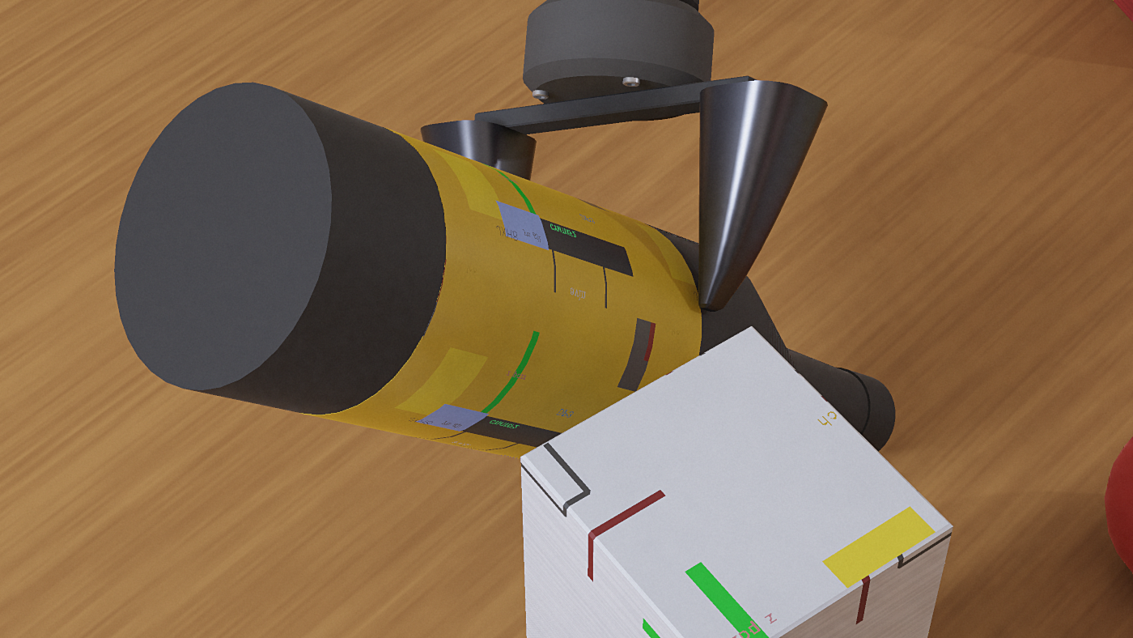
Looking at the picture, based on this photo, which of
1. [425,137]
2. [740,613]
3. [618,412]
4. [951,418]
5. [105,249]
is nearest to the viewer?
[740,613]

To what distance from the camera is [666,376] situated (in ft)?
1.752

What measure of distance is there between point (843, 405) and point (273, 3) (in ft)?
1.131

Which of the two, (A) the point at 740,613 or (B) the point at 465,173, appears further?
(B) the point at 465,173

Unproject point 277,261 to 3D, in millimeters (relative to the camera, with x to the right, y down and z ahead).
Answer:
(-68, -14, 501)

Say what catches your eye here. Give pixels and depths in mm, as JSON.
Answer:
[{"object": "bottle", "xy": [409, 283], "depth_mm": 514}]

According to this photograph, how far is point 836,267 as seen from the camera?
821 mm

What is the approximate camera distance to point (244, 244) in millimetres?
510

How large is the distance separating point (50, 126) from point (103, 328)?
11.4 centimetres

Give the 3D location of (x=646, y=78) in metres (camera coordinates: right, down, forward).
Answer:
(0.023, -0.070, 0.621)

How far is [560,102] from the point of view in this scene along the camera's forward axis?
65.1 centimetres

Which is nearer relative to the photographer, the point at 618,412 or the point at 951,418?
the point at 618,412

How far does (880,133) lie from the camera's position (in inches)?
34.19

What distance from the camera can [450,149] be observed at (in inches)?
26.05

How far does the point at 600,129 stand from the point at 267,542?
9.22 inches

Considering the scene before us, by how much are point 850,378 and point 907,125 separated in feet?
0.601

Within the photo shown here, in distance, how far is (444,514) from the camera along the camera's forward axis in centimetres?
74.7

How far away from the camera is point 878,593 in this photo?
504mm
